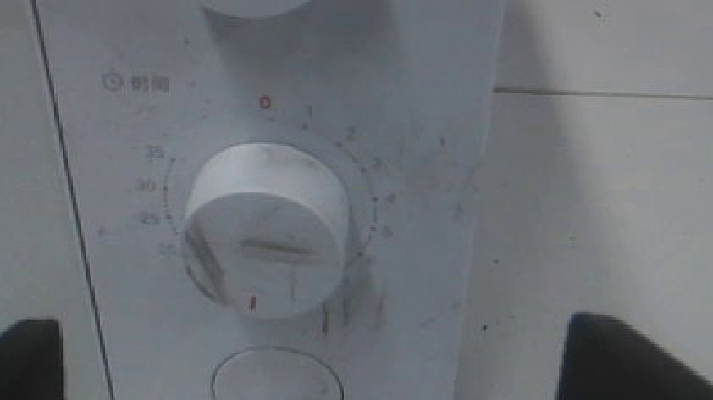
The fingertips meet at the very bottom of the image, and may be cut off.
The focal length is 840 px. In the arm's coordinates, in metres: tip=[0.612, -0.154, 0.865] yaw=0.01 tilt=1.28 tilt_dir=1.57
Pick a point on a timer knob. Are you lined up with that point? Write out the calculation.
Timer knob: pixel (270, 227)
Where the gripper would land if lowered vertically: below the picture
Gap right in the picture ≈ -0.007 m
Gap up in the picture ≈ 0.054 m
Picture right, in the arm's axes = (cos(yaw), sin(yaw)) = (cos(0.01), sin(0.01)) = (1.000, 0.010)
Picture up, in the arm's axes = (-sin(yaw), cos(yaw)) = (-0.010, 1.000)
Move = gap right * picture right + gap up * picture up = -0.007 * (1.000, 0.010) + 0.054 * (-0.010, 1.000) = (-0.008, 0.054) m
New position = tip + move = (0.612, -0.154) + (-0.008, 0.054) = (0.604, -0.100) m
Distance to move = sqrt((-0.008)^2 + 0.054^2) = 0.055 m
Lined up (within 0.02 m)? 0.055 >= 0.02, so no
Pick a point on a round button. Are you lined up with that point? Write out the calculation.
Round button: pixel (275, 395)
Where the gripper would land if lowered vertically: below the picture
Gap right in the picture ≈ -0.005 m
Gap up in the picture ≈ 0.066 m
Picture right, in the arm's axes = (cos(yaw), sin(yaw)) = (cos(0.01), sin(0.01)) = (1.000, 0.010)
Picture up, in the arm's axes = (-sin(yaw), cos(yaw)) = (-0.010, 1.000)
Move = gap right * picture right + gap up * picture up = -0.005 * (1.000, 0.010) + 0.066 * (-0.010, 1.000) = (-0.006, 0.066) m
New position = tip + move = (0.612, -0.154) + (-0.006, 0.066) = (0.606, -0.088) m
Distance to move = sqrt((-0.006)^2 + 0.066^2) = 0.066 m
Lined up (within 0.02 m)? 0.066 >= 0.02, so no
